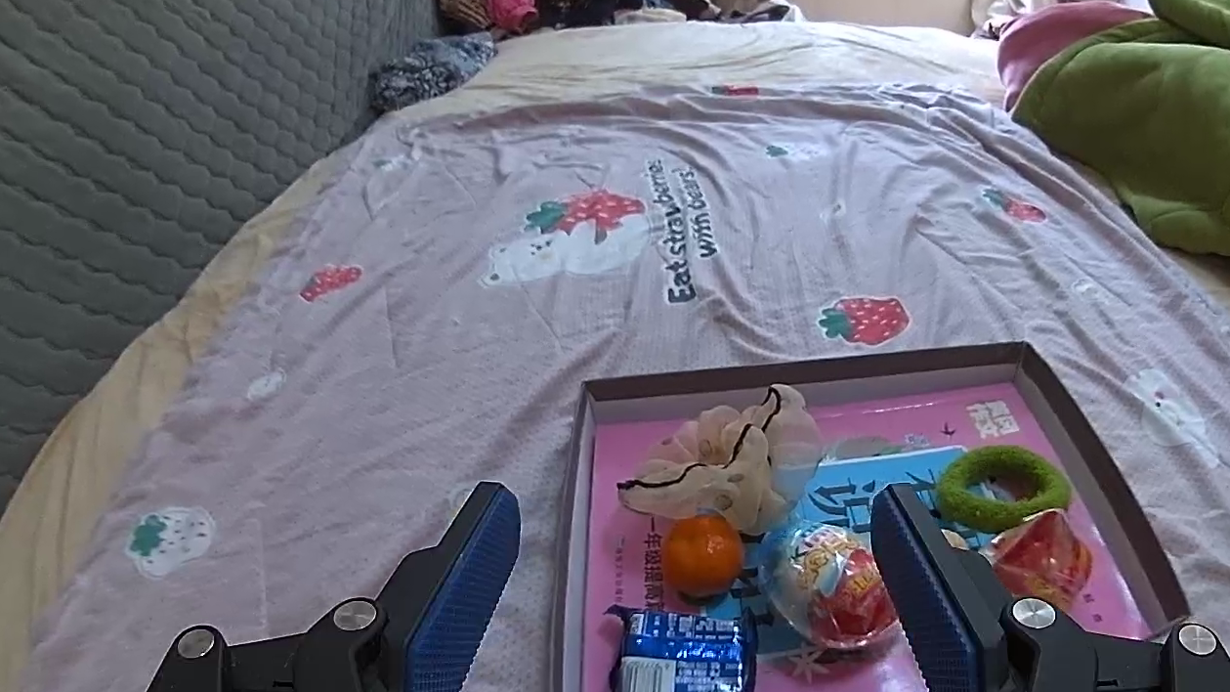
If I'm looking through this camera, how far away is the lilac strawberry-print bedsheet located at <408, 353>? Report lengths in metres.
Roughly 0.425 m
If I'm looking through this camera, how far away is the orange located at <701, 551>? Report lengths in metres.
Roughly 0.267 m
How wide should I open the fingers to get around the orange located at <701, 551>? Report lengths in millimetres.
Roughly 38 mm
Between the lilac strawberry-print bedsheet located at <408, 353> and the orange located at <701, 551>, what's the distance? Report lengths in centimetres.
Roughly 28.7 cm
